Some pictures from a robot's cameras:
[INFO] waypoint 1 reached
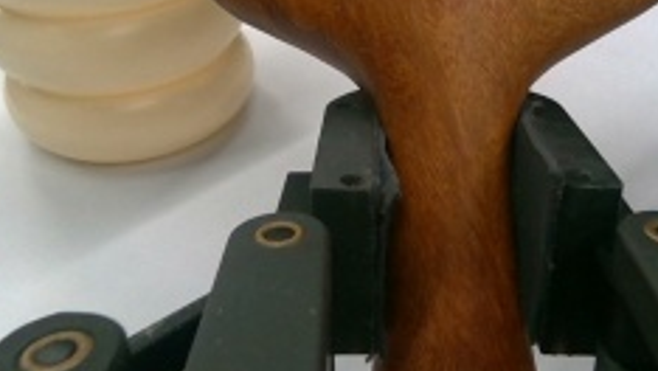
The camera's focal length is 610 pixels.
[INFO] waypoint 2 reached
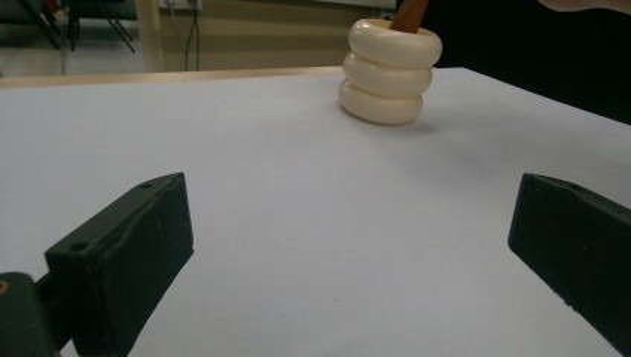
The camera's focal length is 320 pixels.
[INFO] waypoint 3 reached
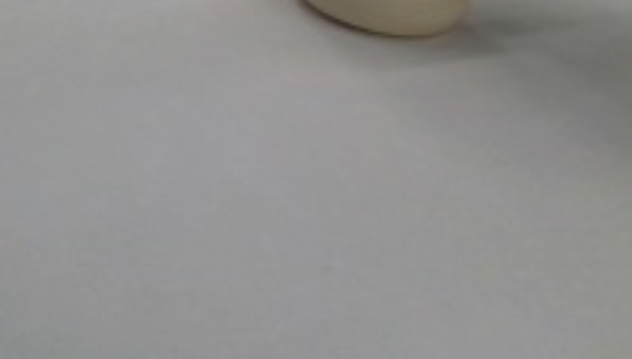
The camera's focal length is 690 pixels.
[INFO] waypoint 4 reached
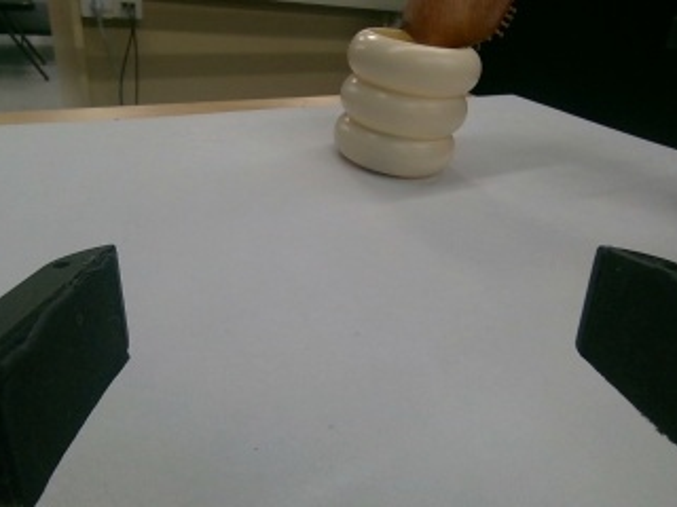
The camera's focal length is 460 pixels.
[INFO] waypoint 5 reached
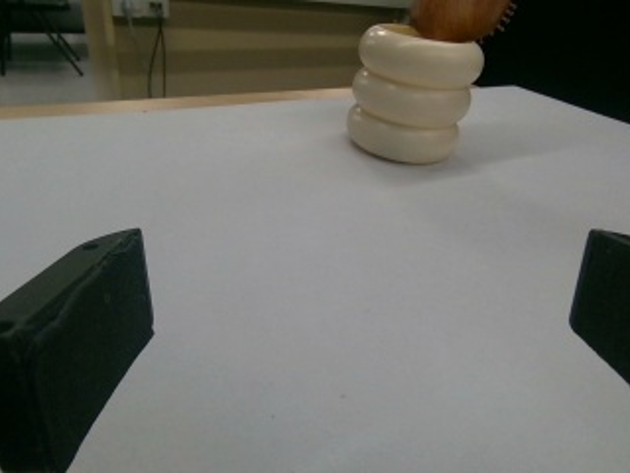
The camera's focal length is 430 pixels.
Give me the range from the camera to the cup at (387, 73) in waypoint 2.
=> 339 millimetres
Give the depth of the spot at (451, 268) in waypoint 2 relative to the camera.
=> 202 millimetres
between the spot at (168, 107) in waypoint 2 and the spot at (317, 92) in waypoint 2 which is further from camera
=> the spot at (317, 92) in waypoint 2
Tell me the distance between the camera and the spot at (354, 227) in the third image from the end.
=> 240 millimetres
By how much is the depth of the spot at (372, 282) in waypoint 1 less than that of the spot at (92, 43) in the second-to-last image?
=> 1247 millimetres
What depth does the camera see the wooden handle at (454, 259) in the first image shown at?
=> 80 millimetres
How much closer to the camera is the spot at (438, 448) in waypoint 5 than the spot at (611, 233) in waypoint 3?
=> 112 millimetres
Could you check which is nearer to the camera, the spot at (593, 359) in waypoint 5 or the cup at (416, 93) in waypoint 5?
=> the spot at (593, 359) in waypoint 5
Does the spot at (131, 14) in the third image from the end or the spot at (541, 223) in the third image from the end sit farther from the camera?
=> the spot at (131, 14) in the third image from the end
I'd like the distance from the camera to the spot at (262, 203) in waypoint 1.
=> 236 millimetres
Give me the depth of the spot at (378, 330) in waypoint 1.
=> 80 millimetres
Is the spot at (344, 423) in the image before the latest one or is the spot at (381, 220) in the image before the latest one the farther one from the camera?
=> the spot at (381, 220) in the image before the latest one
